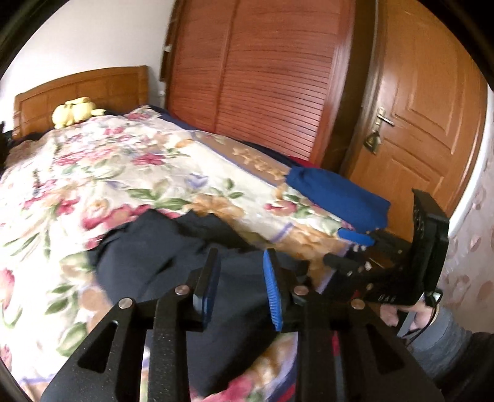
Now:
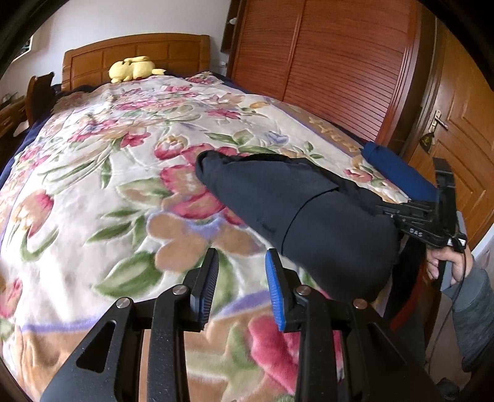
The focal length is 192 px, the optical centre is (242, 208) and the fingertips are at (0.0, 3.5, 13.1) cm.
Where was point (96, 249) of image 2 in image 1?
[50, 320]
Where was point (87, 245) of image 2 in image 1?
[44, 318]
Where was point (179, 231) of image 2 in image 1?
[100, 304]
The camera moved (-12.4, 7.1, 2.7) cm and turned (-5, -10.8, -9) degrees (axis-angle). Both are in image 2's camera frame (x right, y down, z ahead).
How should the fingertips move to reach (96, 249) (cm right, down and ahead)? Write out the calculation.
In image 1: (50, 320)
Lens distortion: too large to triangulate
Depth ≈ 19.9 cm
Right of the camera ≈ -19.7 cm
Down from the camera ≈ 5.4 cm
Offset = (right, down, depth) - fingertips = (-19.7, 5.4, 19.9) - (0.0, 3.5, 13.1) = (-19.7, 1.9, 6.8) cm
Between the fingers? no
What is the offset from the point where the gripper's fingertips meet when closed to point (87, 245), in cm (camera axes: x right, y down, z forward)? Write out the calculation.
In image 1: (44, 318)
Lens distortion: too large to triangulate
Depth ≈ 19.7 cm
Right of the camera ≈ -21.3 cm
Down from the camera ≈ 5.1 cm
Offset = (right, down, depth) - fingertips = (-21.3, 5.1, 19.7) - (0.0, 3.5, 13.1) = (-21.3, 1.6, 6.6) cm
Between the fingers? no
